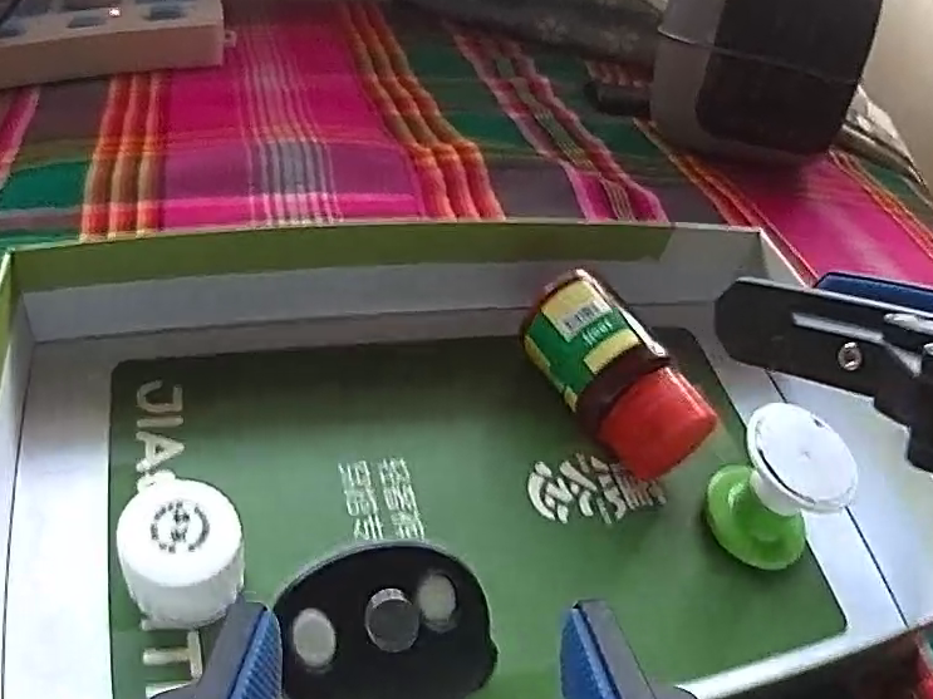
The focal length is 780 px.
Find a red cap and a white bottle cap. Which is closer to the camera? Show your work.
Red cap: at (661, 419), depth: about 19.4 cm
White bottle cap: at (180, 544), depth: about 15.3 cm
Compare the depths: 15.3 < 19.4
Answer: white bottle cap
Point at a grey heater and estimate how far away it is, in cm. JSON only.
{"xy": [770, 35], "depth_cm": 30.9}
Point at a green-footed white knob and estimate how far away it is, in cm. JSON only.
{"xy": [776, 481], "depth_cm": 17.3}
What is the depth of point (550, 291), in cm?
21.5
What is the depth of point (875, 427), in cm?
20.0
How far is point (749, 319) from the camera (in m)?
0.155
